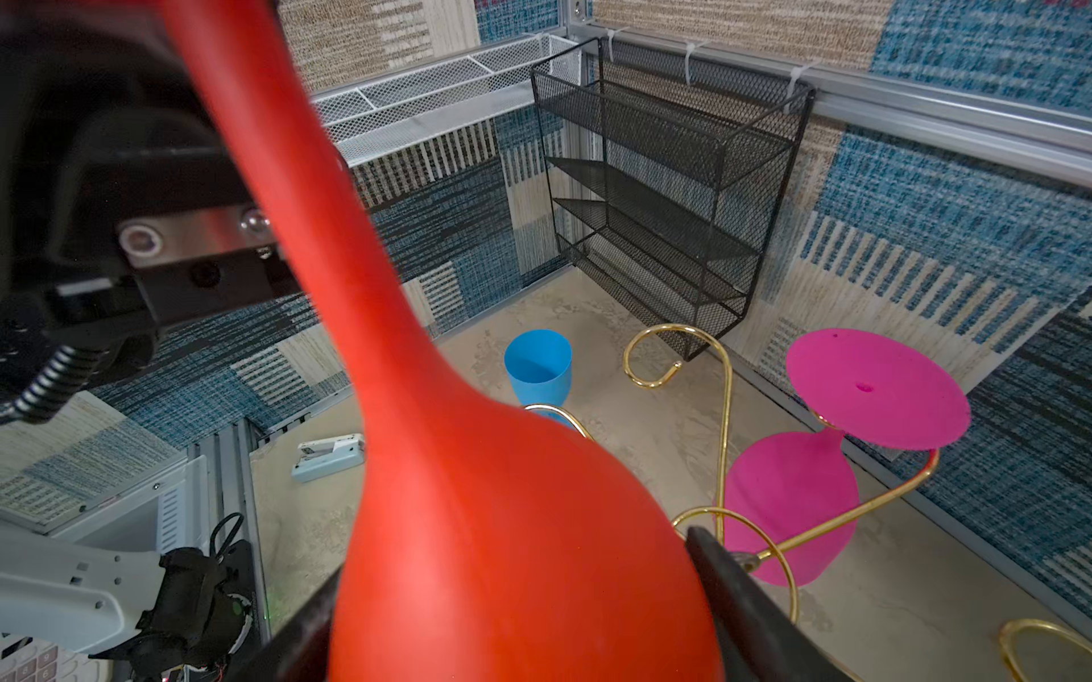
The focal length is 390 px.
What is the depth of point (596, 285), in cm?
79.4
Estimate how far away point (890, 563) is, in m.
0.43
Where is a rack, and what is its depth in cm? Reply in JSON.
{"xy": [665, 188], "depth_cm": 62.8}
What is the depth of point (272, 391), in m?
0.68
